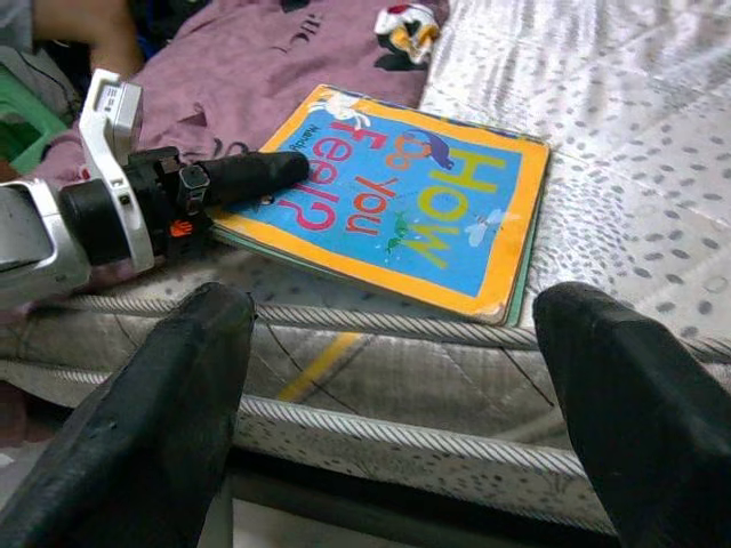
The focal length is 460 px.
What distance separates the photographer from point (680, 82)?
34.4 cm

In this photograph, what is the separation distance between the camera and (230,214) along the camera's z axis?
0.287m

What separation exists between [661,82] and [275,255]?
31.5 centimetres

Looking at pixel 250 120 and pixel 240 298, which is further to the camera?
pixel 250 120

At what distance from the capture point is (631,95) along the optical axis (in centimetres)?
35.0

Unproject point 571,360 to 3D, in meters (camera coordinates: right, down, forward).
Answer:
(0.039, 0.017, 0.087)

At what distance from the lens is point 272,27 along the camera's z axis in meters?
0.653

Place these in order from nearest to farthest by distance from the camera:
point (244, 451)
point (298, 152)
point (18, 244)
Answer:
point (18, 244) < point (298, 152) < point (244, 451)

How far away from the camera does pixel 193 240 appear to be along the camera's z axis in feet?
0.894

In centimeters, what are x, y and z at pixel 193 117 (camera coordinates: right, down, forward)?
(-15.2, -13.6, 41.1)

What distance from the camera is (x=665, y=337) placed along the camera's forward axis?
71 mm

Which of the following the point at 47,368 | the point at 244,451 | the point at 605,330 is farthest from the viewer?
the point at 244,451

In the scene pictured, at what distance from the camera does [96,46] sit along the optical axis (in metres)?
0.923

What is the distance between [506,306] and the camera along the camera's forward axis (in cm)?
25.3

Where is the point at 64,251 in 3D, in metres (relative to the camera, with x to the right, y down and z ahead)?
(-0.150, -0.010, 0.232)

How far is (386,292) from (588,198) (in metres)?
0.145

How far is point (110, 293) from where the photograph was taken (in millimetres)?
360

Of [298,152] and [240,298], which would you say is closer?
[240,298]

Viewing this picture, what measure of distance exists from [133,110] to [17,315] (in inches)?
8.09

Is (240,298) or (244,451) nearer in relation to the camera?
(240,298)

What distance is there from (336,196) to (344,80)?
19.9cm

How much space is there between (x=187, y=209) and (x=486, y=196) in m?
0.183

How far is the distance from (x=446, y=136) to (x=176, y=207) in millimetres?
194
